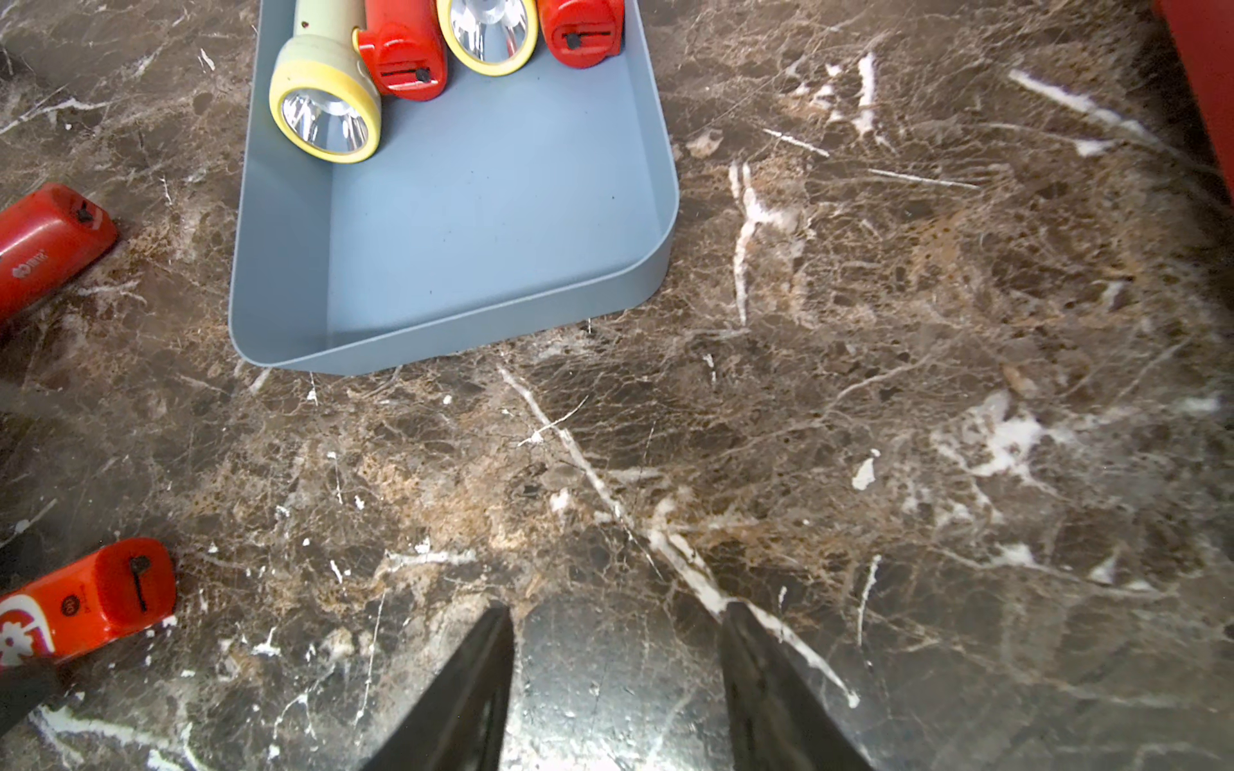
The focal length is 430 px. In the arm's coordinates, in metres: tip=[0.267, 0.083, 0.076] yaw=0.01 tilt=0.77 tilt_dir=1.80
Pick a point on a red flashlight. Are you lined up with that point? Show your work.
Red flashlight: at (400, 46)
Spot straight below the gripper: (655, 585)
Error right in the image ~ -0.112 m
Error up in the image ~ 0.222 m
Image right, in the arm's axes = (cos(yaw), sin(yaw)) = (cos(0.01), sin(0.01)) = (1.000, 0.010)
Image up, in the arm's axes = (-sin(yaw), cos(yaw)) = (-0.010, 1.000)
Move = error right * image right + error up * image up = -0.112 * (1.000, 0.010) + 0.222 * (-0.010, 1.000) = (-0.114, 0.221) m
New position = tip + move = (0.267, 0.083) + (-0.114, 0.221) = (0.153, 0.304) m
Length of the move = sqrt((-0.114)**2 + 0.221**2) = 0.249 m
Lined up (within 0.02 m)? 0.249 >= 0.02, so no
